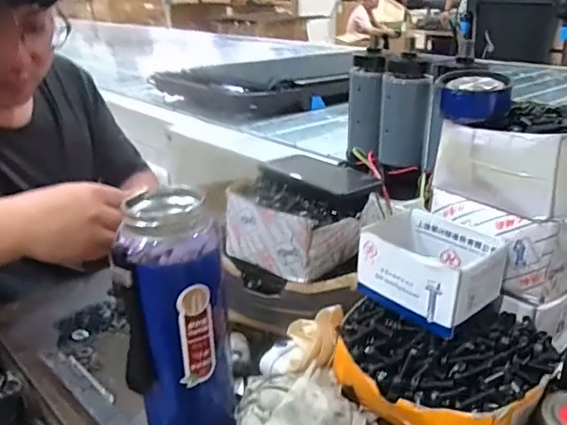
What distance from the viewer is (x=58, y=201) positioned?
1.984 feet

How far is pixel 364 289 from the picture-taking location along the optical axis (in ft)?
1.68

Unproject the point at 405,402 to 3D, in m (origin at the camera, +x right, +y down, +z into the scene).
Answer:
(0.098, 0.154, 0.409)

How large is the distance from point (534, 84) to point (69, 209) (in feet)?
6.21

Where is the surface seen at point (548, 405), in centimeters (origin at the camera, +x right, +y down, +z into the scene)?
(21.7, 15.8, 40.5)

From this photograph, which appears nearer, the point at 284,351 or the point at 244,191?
the point at 284,351

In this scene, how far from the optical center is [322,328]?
507 millimetres

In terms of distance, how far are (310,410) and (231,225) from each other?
0.25 m

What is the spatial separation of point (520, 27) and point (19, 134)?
207.7cm

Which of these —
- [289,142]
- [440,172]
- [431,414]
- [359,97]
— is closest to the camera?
[431,414]

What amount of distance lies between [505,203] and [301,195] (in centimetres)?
23.4

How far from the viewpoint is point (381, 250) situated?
0.47 meters

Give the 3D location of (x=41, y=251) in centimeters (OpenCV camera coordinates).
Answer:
(-27.9, 4.6, 62.4)

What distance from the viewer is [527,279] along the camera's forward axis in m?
0.47

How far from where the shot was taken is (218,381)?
0.46 meters

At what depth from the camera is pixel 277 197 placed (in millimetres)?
600

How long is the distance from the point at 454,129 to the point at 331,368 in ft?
0.85

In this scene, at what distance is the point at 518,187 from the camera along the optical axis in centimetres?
44.8

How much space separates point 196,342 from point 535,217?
1.032ft

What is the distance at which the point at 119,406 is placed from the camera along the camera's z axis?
0.52 metres

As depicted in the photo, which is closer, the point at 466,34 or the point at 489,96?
the point at 489,96

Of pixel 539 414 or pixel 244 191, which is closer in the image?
pixel 539 414

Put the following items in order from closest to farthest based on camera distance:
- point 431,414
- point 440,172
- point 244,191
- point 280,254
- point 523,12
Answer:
1. point 431,414
2. point 440,172
3. point 280,254
4. point 244,191
5. point 523,12
